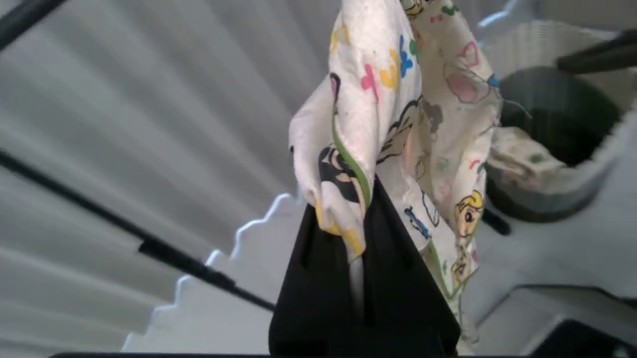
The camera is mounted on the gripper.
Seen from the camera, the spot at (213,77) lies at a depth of 1.09 meters.
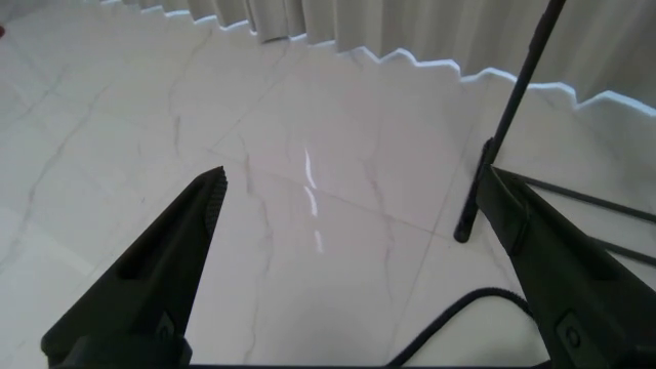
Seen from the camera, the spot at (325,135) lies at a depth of 1.18 meters.
